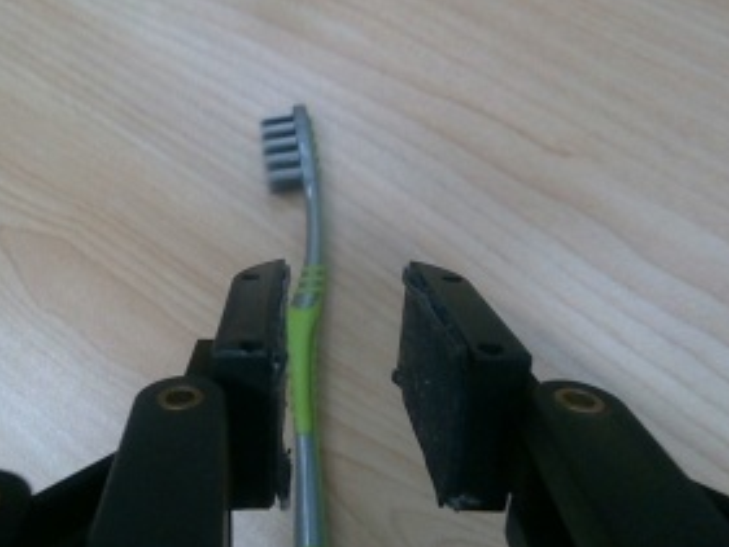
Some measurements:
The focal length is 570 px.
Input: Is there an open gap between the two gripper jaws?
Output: Yes, they are open.
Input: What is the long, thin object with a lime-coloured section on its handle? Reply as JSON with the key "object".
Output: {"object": "toothbrush"}
Input: How far away from the viewer does the toothbrush at 304,325 sit? Give it in cm. Leave out the unit.
Output: 16.8
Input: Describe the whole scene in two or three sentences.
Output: A green and grey toothbrush lies on a pale surface with a wood-grain pattern, its bristles pointing to the left. Two black gripper jaws reach in from the bottom of the photo, with the toothbrush handle beside the left one.
Input: So how far away from us is pixel 162,53 in this picture? Give it in cm. Leave out the unit.
Output: 19.8
Input: In this image, which is closer: pixel 89,320 or pixel 312,58?
Output: pixel 89,320
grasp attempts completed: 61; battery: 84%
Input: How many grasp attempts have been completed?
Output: 61 grasp attempts have been completed.
